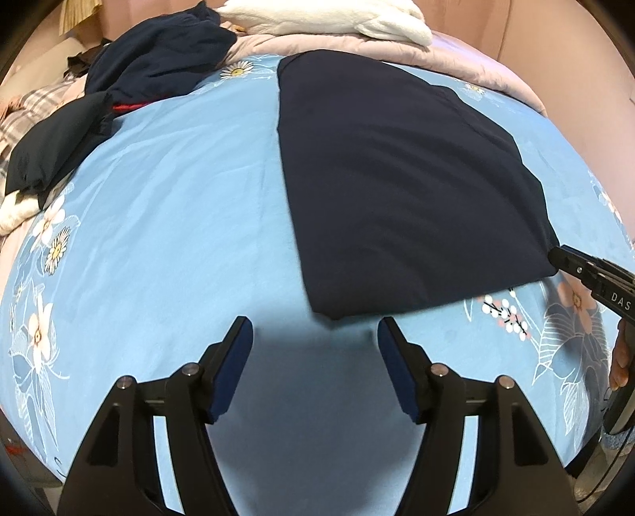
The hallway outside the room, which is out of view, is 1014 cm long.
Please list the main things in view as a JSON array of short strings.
["bedsheet", "folded dark cloth", "pile of dark clothes", "white fabric item", "pink fabric", "checked fabric", "gripper jaws", "second black device at the right edge", "fingers"]
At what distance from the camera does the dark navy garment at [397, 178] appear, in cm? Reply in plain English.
Its depth is about 15.3 centimeters.
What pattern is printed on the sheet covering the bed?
The sheet bears a printed pattern of flowers and leaves.
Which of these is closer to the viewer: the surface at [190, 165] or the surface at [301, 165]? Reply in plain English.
The surface at [301, 165], I think.
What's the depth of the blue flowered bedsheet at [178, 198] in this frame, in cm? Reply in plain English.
I'd say 18.9 centimeters.
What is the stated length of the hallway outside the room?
The hallway is stated to be 1014 cm long.
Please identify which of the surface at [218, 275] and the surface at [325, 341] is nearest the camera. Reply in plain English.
The surface at [325, 341] is closest.
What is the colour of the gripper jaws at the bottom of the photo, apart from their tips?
Black
